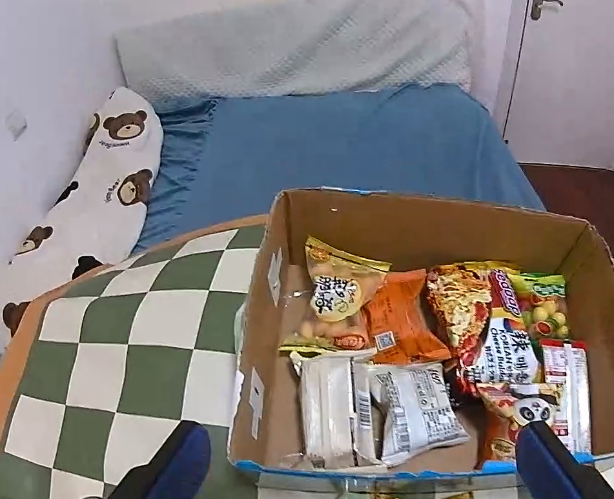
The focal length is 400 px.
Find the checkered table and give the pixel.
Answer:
(113, 363)

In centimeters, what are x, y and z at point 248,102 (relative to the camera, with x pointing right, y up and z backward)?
(-23.0, 55.4, -141.0)

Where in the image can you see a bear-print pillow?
(100, 195)

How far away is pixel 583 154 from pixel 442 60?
1.09m

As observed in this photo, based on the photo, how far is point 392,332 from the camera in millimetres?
336

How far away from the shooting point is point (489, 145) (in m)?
1.24

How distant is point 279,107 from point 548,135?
4.646ft

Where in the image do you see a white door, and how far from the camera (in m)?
[591, 1], 1.154 m

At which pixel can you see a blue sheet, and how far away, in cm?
[339, 150], 119.9 cm

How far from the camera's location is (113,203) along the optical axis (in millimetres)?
953

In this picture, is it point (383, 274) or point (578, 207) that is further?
point (578, 207)

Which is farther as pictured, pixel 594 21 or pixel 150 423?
pixel 594 21

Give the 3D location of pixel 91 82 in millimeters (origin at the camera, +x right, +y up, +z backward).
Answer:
(-760, 595, -1138)

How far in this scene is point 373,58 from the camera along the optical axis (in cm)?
142.9

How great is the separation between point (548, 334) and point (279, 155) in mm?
983

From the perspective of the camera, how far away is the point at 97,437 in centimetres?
29.8

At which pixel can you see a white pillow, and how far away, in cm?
[294,46], 137.7 cm

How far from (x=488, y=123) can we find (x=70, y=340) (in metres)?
1.47

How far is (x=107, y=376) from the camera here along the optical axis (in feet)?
1.11

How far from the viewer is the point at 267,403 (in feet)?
0.98

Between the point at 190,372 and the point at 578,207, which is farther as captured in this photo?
the point at 578,207

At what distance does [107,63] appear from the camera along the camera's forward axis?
1227 millimetres
